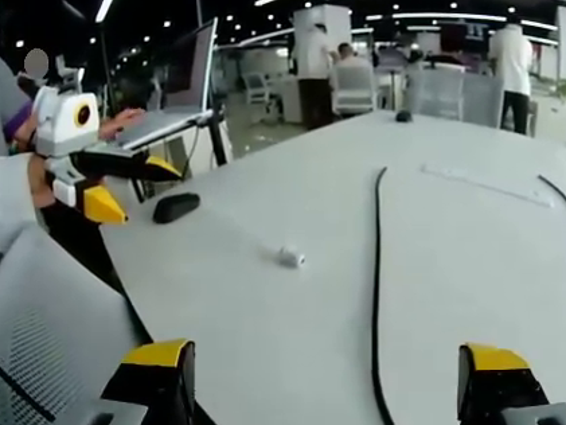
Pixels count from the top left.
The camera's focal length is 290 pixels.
**Does the gland at [292, 258] sit beyond the 85 cm mark from the camera? Yes or no?**
No.

**Which lies at a shorter distance from the camera: the surface at [496, 151] or the surface at [416, 206]?**
surface at [416, 206]

**Judge whether the surface at [432, 394] lies more than 10 cm away from the camera. Yes or no?**
Yes.

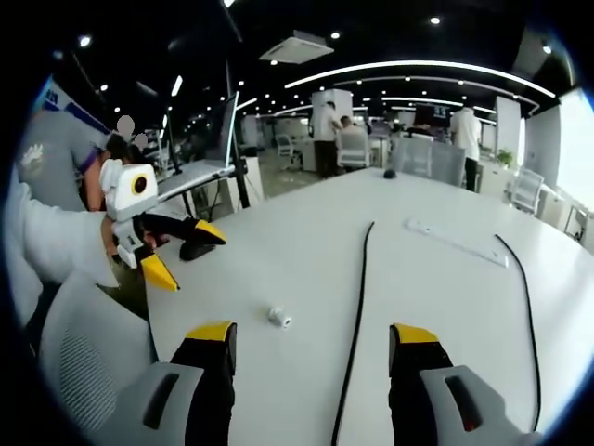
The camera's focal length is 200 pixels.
**Does the gland at [277, 317] sit beyond the 20 cm mark from the camera? Yes or no?**
Yes.

**Which lies at a shorter distance from the camera: the surface at [157, 345] or the surface at [205, 153]?**
surface at [157, 345]

**Judge whether the surface at [241, 271] lies more than 20 cm away from the camera. Yes or no?**
Yes.

